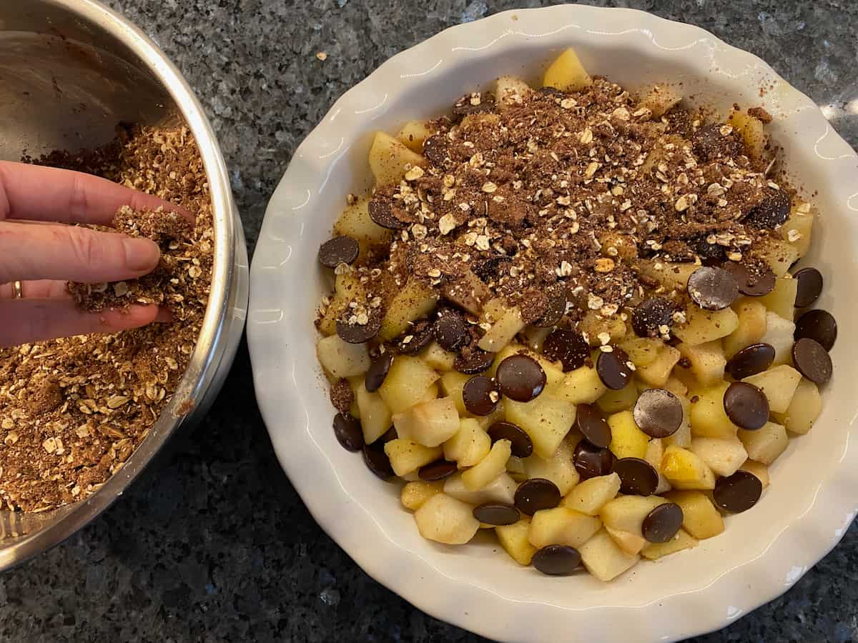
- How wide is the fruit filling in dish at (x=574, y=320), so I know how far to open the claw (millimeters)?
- 205 millimeters.
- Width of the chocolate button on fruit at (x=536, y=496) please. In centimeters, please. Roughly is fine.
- 2 centimeters.
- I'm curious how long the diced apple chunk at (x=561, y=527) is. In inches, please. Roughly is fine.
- 1 inch.
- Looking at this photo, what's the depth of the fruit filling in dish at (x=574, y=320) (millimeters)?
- 348 millimeters.
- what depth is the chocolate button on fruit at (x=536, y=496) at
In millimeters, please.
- 344 millimeters.
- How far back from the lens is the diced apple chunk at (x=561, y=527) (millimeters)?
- 337 millimeters.
